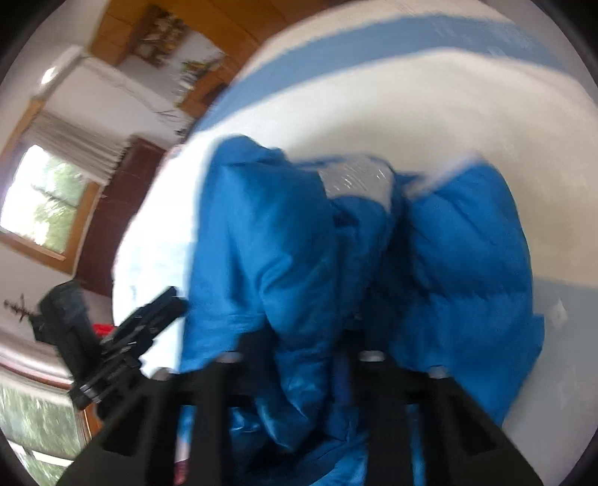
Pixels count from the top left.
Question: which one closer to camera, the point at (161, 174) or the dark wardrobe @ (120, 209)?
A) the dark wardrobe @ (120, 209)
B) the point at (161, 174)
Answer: B)

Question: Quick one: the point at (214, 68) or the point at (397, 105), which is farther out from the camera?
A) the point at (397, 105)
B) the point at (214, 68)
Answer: B)

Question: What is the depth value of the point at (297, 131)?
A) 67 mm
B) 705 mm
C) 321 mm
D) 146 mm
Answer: C)

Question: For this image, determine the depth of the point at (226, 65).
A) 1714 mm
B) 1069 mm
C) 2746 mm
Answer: A)

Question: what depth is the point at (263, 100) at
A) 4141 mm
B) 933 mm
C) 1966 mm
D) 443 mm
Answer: D)

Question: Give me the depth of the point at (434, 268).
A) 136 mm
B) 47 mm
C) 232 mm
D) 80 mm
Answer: A)

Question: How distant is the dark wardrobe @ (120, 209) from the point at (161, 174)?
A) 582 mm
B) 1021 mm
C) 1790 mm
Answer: C)

